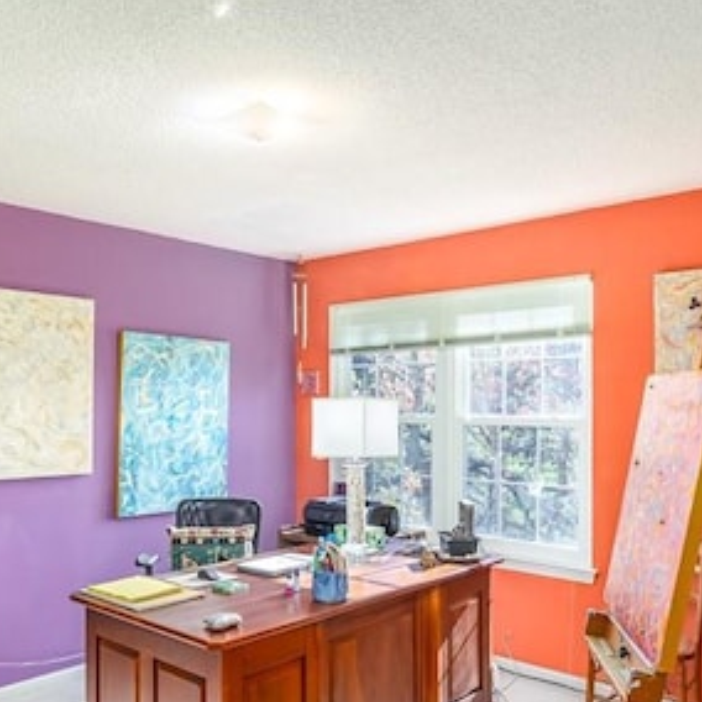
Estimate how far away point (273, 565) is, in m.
3.127
